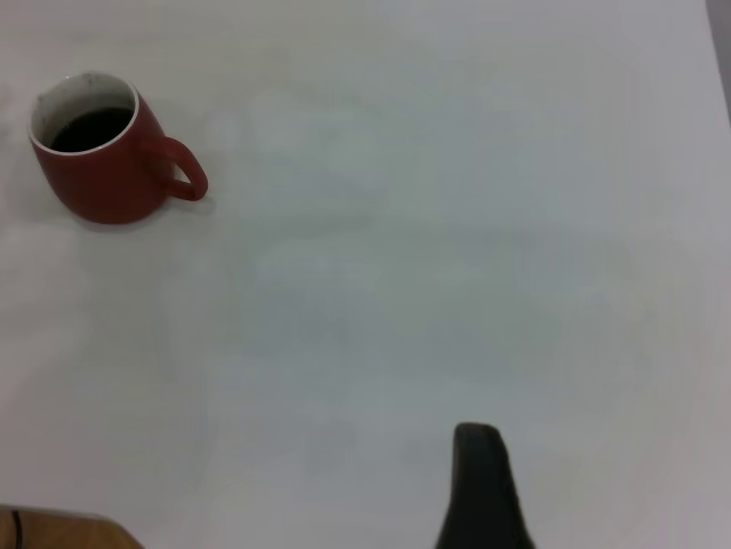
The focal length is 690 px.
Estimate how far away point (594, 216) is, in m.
0.575
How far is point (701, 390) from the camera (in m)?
0.503
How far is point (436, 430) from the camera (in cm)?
48.9
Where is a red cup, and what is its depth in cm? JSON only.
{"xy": [115, 182], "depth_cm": 52.1}
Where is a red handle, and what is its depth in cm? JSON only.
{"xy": [166, 148], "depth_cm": 51.5}
